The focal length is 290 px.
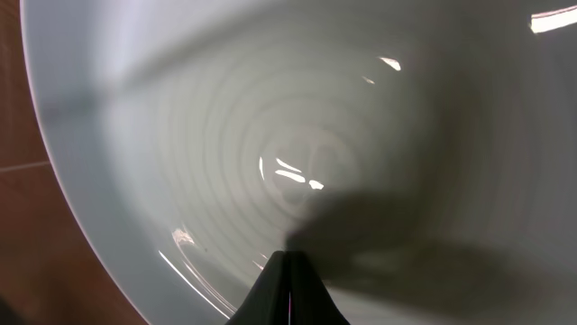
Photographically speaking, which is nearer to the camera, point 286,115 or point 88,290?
point 286,115

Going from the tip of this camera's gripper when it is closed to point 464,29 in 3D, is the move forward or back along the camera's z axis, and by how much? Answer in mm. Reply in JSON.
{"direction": "back", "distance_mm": 17}

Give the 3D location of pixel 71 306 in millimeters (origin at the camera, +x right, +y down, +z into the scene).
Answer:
(-177, 120, 239)

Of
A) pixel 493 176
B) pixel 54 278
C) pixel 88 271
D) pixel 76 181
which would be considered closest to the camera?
pixel 493 176

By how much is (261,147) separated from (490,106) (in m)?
0.072

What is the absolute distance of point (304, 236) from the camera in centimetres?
10.6

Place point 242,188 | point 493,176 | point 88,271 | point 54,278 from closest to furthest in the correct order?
point 493,176
point 242,188
point 88,271
point 54,278

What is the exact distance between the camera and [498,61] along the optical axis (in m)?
0.077

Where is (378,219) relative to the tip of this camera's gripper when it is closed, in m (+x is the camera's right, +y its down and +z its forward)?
(0.032, -0.015, 0.005)

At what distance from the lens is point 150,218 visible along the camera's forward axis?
0.477ft

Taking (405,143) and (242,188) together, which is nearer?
(405,143)

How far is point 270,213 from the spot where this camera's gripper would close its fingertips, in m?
0.024

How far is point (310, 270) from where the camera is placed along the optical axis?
0.253ft

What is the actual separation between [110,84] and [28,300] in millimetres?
278

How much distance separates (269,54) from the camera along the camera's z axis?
0.319ft

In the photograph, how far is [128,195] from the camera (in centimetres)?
14.3

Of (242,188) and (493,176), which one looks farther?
(242,188)

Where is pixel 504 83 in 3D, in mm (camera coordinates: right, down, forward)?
(59, -21, 78)

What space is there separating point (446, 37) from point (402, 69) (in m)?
0.013

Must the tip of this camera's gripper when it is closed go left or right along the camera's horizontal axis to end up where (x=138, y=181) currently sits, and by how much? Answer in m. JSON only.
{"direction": "left", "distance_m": 0.071}

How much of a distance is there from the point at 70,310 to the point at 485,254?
30.1cm

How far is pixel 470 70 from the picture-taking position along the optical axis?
8.0 cm

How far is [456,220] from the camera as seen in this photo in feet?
0.306

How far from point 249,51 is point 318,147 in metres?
0.040

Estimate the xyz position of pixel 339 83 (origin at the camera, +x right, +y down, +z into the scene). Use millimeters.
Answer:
(17, -24, 92)

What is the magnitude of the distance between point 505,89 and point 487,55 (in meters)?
0.011

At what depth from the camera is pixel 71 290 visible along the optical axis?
23.1cm
